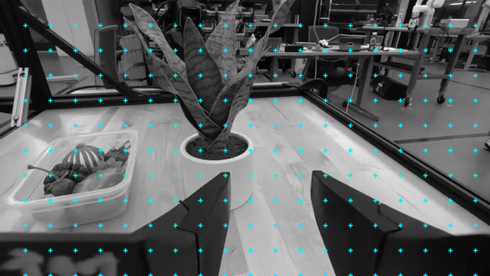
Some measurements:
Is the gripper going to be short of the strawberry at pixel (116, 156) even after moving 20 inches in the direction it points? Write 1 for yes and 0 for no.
0
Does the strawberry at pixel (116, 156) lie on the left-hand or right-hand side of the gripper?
Left.
